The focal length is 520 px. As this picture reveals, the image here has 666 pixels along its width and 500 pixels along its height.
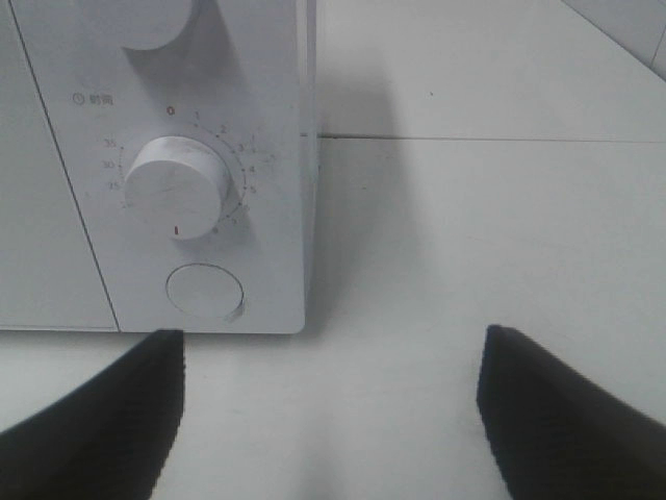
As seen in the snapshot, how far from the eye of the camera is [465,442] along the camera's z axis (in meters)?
0.230

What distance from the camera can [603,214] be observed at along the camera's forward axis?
0.385 meters

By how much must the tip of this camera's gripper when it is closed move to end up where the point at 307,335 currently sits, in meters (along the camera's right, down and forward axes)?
(-0.014, 0.025, 0.156)

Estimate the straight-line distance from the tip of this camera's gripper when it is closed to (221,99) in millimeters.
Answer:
108

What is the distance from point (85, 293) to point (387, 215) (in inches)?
8.03

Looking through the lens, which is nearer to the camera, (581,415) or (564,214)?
(581,415)

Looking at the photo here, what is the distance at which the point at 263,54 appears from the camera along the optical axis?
17.6cm

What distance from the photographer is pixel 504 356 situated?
0.108 metres

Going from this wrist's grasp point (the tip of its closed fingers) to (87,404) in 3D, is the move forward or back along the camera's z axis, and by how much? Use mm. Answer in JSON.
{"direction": "back", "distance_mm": 37}

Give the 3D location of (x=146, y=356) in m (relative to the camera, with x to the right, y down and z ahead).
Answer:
(-0.035, 0.024, 0.099)

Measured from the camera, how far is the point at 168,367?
0.351 ft

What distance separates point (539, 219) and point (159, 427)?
33.0 centimetres

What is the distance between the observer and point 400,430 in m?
0.233

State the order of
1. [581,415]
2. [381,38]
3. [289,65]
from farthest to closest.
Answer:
[381,38], [289,65], [581,415]

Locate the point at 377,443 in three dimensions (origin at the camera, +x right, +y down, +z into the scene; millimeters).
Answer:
(19, 93, 228)

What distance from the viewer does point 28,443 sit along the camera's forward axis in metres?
0.072

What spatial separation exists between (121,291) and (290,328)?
0.081 metres

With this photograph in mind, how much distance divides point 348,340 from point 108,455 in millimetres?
199

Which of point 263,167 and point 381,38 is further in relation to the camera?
point 381,38

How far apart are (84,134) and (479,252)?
0.243m

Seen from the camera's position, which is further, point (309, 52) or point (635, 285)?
point (635, 285)

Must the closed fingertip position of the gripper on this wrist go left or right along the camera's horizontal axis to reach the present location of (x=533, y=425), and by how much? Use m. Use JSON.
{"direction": "right", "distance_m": 0.037}

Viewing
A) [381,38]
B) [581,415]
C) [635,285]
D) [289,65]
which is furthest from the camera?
[381,38]

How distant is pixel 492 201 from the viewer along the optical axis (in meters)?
0.390

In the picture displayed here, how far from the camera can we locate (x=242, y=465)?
0.218 meters

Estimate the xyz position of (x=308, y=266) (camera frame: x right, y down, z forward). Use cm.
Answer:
(-1.3, 1.9, 27.0)
